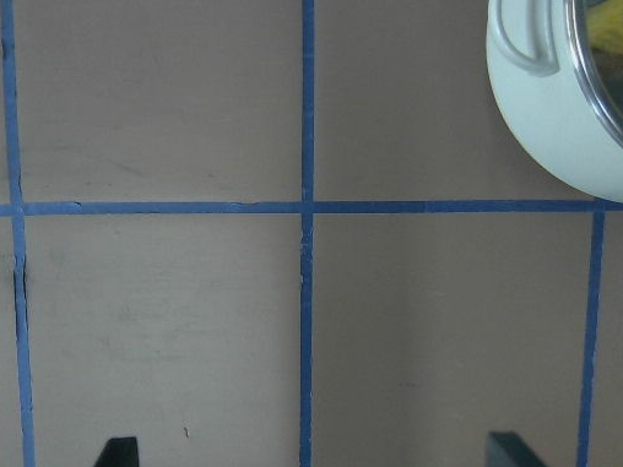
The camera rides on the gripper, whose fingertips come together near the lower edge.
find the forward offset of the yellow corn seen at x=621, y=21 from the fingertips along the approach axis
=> Roughly 22.4 cm.
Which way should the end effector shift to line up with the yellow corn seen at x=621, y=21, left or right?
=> Hmm, right.
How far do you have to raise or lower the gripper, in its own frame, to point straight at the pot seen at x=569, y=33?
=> For the arm to point straight at the pot seen at x=569, y=33, its up/down shift in the gripper's frame is 15.9 cm up.
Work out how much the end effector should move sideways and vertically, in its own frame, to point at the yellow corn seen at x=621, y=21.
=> The gripper should go 21.9 cm to the right and 18.0 cm up.
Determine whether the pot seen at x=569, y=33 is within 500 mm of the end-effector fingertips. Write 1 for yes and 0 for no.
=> 1
